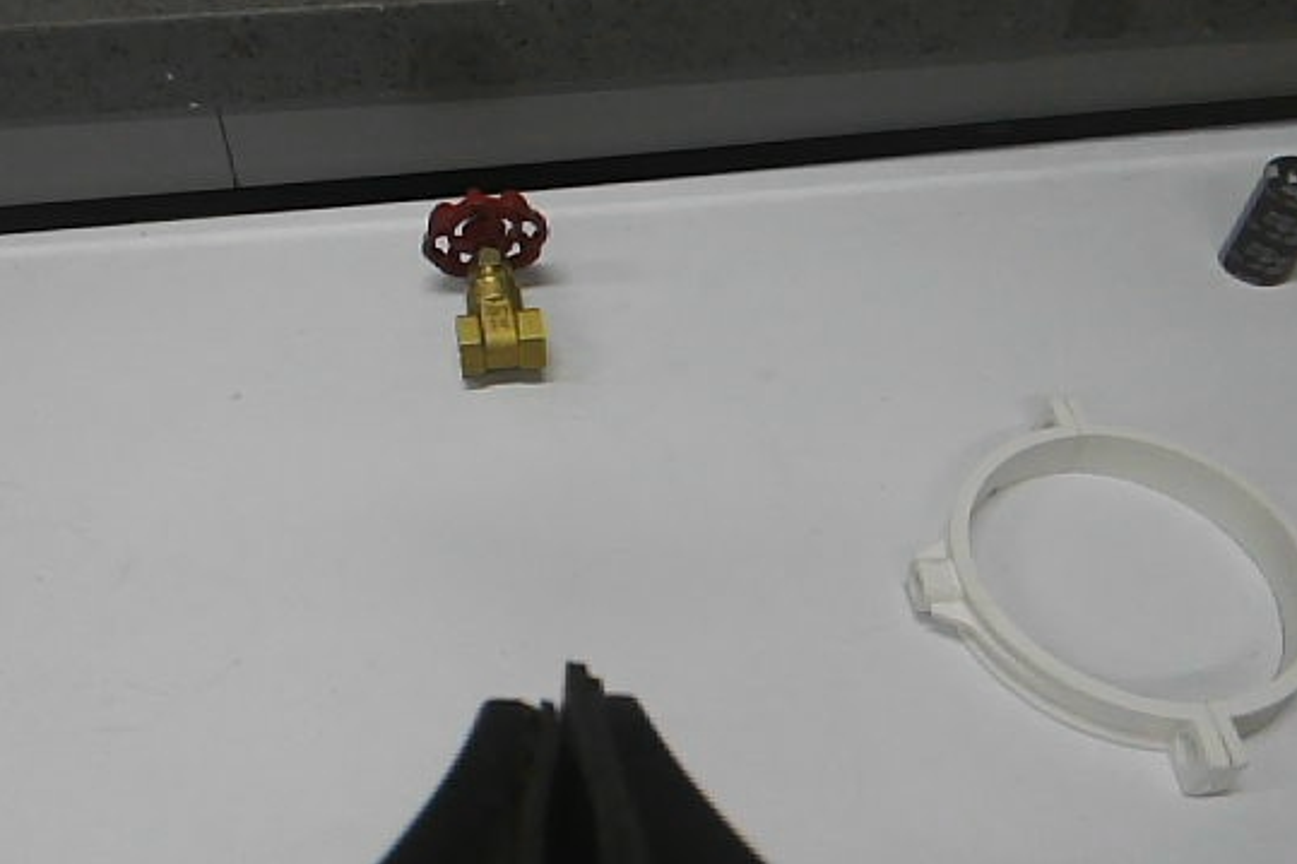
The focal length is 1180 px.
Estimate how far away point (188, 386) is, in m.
0.472
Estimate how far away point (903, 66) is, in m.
0.528
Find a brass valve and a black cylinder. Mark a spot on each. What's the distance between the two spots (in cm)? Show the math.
Brass valve: at (501, 335), depth ~ 46.0 cm
Black cylinder: at (1283, 210), depth ~ 47.2 cm
Offset across the image ~ 31.4 cm
Depth offset = 47.2 - 46.0 = 1.2 cm
Distance = sqrt(offset across the image**2 + depth offset**2) = sqrt(31.4**2 + 1.2**2) = 31.4 cm
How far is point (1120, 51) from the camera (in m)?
0.537
